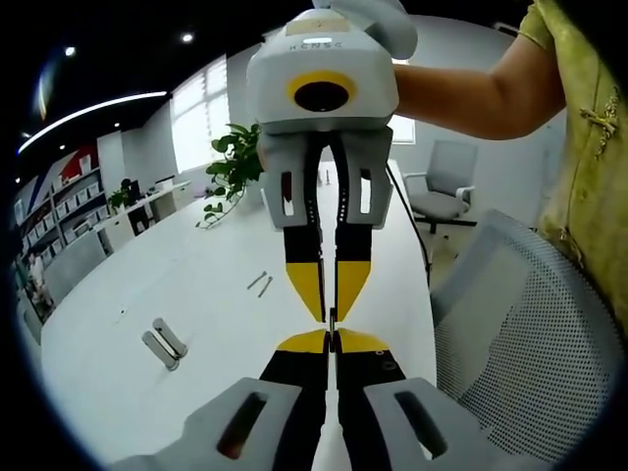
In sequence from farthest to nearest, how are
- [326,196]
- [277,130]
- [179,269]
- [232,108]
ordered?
[232,108]
[326,196]
[179,269]
[277,130]

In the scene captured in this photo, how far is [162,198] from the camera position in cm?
235.4

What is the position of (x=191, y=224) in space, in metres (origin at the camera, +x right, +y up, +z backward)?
(-0.545, 0.058, -0.693)

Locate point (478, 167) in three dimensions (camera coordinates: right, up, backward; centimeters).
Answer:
(156.5, 74.8, -165.1)

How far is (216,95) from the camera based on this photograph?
7.340 ft

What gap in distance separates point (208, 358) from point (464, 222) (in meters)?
2.43

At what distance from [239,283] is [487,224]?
40.8 cm

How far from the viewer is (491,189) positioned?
1.69 meters

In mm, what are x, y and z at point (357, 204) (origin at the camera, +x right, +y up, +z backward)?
(17, 20, -119)

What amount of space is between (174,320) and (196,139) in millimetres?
3619

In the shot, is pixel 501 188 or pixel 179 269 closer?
pixel 179 269

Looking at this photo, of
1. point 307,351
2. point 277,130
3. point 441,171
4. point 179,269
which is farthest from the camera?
point 441,171

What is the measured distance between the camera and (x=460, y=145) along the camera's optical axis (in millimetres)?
1311

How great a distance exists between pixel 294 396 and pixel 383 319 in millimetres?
231

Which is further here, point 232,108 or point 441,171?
point 232,108

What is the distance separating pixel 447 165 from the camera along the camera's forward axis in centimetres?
141.5

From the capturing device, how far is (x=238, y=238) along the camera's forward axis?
524mm

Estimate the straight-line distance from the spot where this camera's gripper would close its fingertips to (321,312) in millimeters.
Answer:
20

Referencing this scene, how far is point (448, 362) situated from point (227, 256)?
478mm

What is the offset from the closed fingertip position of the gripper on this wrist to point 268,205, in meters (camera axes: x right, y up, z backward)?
(-0.041, 0.079, -0.007)

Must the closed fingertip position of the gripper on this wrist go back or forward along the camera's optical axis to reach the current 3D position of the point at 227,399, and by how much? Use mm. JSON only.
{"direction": "back", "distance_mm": 72}

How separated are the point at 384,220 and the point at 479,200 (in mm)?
2362

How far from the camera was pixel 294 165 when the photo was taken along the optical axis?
0.387 feet

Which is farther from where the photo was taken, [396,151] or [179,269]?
[396,151]

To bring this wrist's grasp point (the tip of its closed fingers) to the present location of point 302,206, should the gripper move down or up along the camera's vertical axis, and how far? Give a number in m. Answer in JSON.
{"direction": "up", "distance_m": 0.078}

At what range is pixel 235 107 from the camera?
2205mm

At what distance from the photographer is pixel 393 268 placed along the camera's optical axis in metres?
0.35
